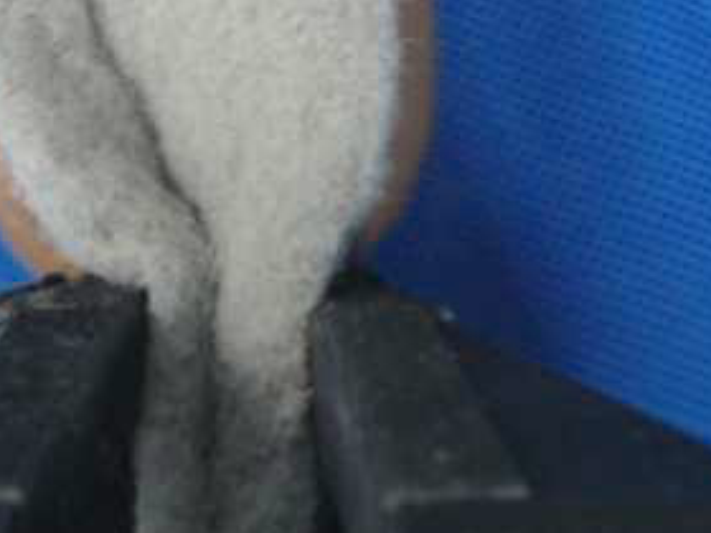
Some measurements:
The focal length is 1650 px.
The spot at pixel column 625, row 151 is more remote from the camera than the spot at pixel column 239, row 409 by 3 cm.
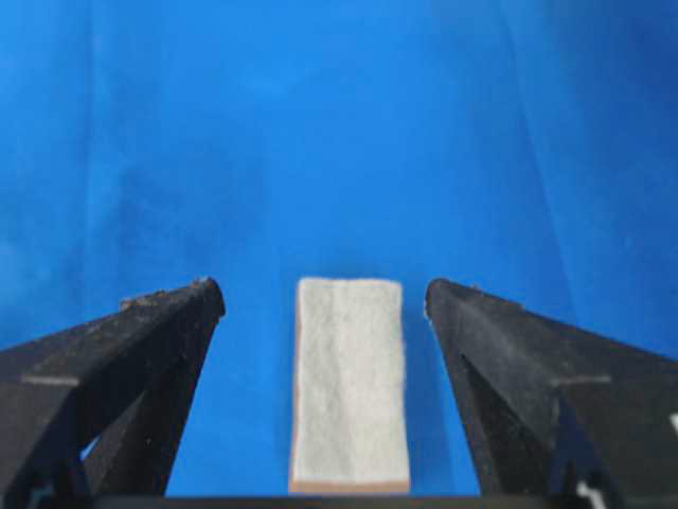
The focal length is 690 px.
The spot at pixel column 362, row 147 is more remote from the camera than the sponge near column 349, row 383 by 10 cm.
